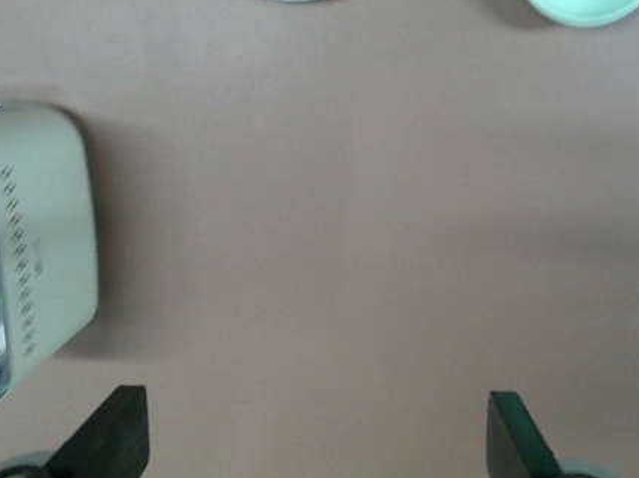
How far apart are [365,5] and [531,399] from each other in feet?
1.523

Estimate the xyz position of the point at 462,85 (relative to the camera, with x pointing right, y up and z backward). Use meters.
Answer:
(0.142, 0.152, -0.558)

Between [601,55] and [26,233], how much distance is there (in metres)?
0.553

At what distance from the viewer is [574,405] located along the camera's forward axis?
64.4cm

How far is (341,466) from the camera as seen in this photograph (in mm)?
701

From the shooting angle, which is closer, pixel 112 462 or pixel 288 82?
pixel 112 462

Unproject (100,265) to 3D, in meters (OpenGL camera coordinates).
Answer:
(-0.242, -0.029, -0.658)

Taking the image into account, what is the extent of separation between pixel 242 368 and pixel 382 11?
419 millimetres

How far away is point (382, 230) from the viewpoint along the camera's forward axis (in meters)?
0.610

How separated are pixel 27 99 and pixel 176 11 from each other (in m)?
0.186

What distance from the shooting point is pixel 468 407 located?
25.96 inches

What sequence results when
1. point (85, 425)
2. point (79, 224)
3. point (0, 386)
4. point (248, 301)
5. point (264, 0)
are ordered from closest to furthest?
point (85, 425) → point (0, 386) → point (264, 0) → point (79, 224) → point (248, 301)

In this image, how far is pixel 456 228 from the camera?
60.0 cm

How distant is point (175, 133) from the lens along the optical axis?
1.984ft

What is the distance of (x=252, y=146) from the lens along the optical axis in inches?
23.62

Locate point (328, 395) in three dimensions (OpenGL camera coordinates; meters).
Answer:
(0.011, -0.179, -0.675)

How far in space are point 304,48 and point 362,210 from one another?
0.575 ft

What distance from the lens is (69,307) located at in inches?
23.24

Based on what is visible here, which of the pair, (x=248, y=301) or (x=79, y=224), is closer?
(x=79, y=224)

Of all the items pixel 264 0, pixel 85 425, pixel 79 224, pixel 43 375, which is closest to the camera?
pixel 85 425

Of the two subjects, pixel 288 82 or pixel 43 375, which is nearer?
pixel 288 82

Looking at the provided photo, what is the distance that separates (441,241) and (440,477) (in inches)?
11.46

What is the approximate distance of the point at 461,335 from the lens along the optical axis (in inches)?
25.00
